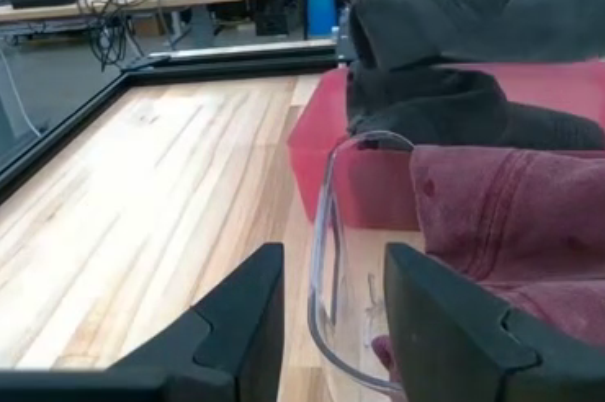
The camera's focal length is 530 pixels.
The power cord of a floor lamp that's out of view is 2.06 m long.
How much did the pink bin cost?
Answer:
The photo can't tell us what the bin cost.
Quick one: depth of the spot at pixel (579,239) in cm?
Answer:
22.9 cm or so.
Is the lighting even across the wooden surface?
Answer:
No, the left part of the wood is washed out by a bright glare.
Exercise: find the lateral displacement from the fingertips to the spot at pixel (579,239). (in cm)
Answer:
11.6 cm to the right, more or less.
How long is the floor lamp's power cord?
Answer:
The floor lamp's power cord is 2.06 m long.
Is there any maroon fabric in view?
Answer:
Yes, on the right.
